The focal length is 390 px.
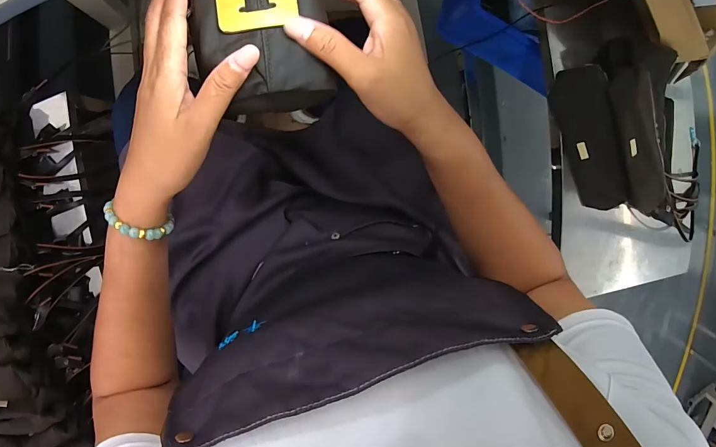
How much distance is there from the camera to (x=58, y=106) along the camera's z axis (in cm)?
49.5

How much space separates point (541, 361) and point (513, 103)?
49.25 inches

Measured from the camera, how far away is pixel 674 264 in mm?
748

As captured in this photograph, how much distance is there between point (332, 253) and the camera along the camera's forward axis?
404mm

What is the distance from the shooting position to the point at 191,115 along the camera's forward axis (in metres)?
0.210

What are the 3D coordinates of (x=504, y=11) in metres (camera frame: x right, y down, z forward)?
(0.376, -0.542, 0.820)

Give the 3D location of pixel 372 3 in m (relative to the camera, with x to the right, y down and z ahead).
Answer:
(0.014, -0.146, 0.226)

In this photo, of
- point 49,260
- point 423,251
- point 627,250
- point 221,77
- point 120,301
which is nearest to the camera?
point 221,77

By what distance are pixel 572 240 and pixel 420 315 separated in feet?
1.727

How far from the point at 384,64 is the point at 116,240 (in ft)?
0.711

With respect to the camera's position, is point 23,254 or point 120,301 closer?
point 120,301

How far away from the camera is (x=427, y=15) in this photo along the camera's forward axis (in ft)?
3.209

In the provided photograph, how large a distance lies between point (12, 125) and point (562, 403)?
737 mm

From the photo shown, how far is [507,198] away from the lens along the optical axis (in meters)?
0.317

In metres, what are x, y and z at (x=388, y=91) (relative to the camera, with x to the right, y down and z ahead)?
(0.020, -0.084, 0.235)

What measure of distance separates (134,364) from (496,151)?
4.000ft

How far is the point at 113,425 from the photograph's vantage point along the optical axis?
0.238 m

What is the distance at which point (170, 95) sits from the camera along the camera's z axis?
210 mm

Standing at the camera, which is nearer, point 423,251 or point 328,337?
point 328,337

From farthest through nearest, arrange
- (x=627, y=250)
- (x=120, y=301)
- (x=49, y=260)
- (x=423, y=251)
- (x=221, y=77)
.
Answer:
1. (x=627, y=250)
2. (x=49, y=260)
3. (x=423, y=251)
4. (x=120, y=301)
5. (x=221, y=77)

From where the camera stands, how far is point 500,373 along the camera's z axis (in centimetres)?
20.1

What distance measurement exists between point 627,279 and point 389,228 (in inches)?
24.64

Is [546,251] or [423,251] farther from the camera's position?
[423,251]
